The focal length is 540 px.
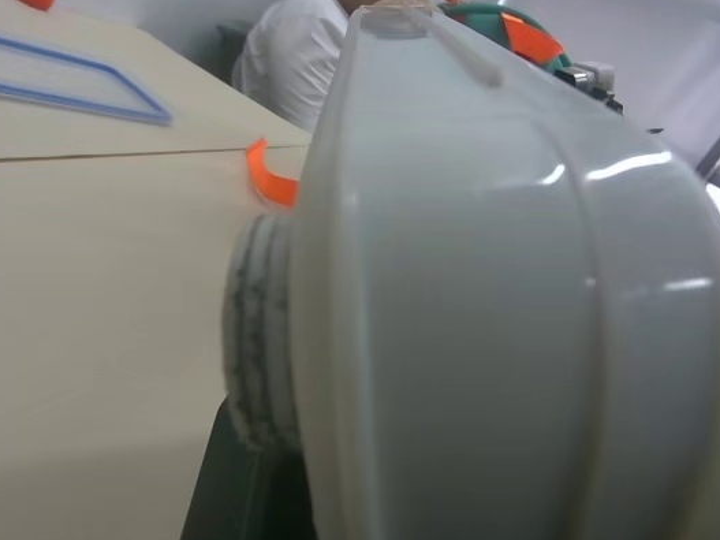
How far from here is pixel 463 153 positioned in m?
0.061

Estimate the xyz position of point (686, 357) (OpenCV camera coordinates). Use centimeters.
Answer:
(3.3, 0.9, 5.5)

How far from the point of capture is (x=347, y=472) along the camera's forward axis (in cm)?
4.8

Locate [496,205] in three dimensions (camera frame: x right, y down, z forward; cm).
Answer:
(1.4, -0.7, 5.6)

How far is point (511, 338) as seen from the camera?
0.051 m

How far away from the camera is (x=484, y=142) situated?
64 mm

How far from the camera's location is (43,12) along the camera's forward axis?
612mm

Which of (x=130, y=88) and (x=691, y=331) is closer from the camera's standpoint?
(x=691, y=331)

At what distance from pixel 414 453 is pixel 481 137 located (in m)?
0.037

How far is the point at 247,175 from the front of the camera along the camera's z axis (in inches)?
19.56

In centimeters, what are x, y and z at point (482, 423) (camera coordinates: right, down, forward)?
(1.1, 1.4, 5.0)

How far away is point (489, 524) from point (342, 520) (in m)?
0.014

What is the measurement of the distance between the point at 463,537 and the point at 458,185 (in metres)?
0.034

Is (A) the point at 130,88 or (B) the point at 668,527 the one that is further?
(A) the point at 130,88

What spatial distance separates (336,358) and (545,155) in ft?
0.116

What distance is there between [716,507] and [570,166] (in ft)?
0.125

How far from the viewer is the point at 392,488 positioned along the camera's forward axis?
0.049 metres

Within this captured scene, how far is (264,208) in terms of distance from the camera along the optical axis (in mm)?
453

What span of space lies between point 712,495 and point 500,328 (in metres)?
0.027

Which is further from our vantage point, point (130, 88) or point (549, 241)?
point (130, 88)

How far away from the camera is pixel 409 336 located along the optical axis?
0.162 ft
